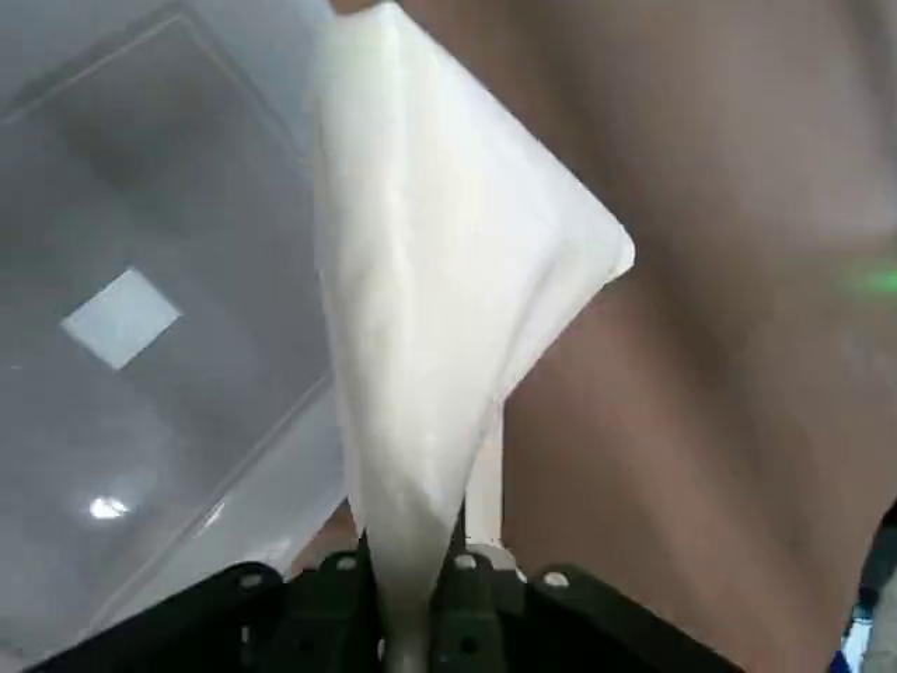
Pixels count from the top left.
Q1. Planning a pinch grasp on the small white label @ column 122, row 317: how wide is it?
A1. about 0.05 metres

